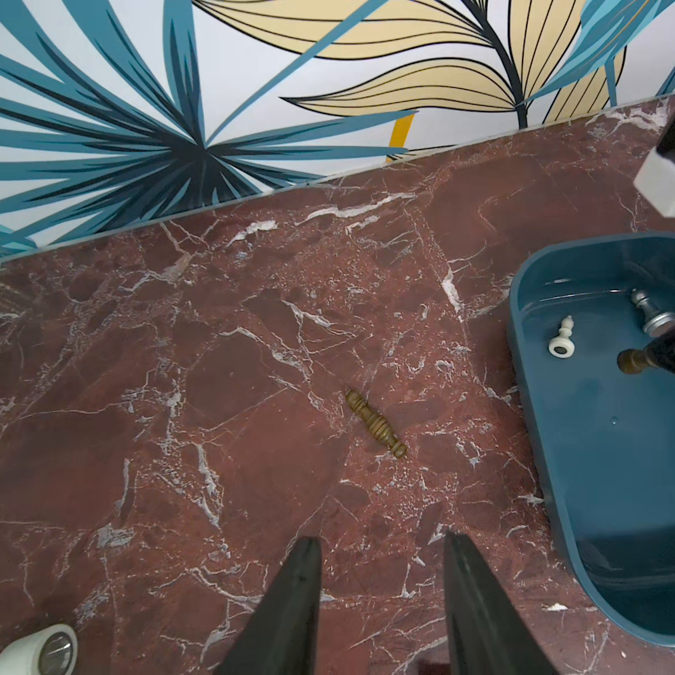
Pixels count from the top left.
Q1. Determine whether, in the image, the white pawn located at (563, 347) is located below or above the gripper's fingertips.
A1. Above.

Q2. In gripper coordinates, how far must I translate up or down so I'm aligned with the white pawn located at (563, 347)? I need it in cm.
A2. Down by 6.6 centimetres.

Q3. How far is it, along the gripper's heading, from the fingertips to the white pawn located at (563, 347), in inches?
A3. 8.6 inches.

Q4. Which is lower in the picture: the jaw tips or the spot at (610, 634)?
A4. The spot at (610, 634).

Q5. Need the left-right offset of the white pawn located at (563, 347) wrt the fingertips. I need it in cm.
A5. Right by 15.5 centimetres.

